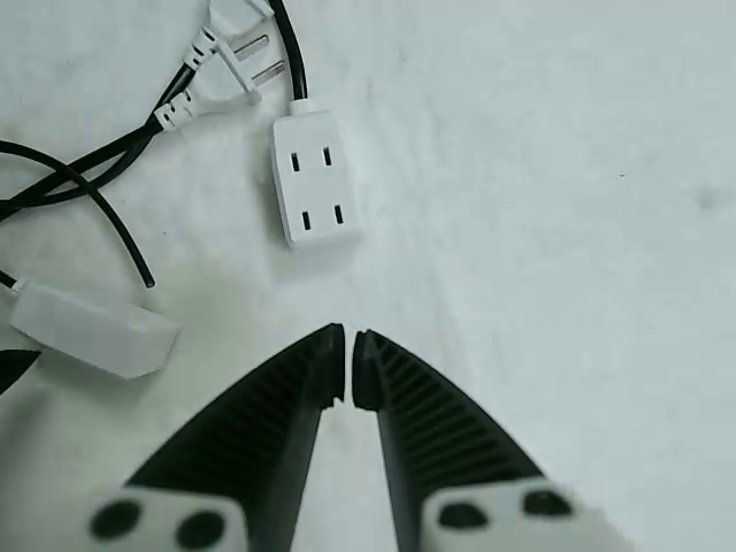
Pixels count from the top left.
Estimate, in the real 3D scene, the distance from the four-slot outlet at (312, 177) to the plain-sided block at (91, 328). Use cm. 9.6 centimetres
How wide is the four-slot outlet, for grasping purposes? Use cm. 2.7 centimetres
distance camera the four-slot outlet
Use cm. 18.9 centimetres
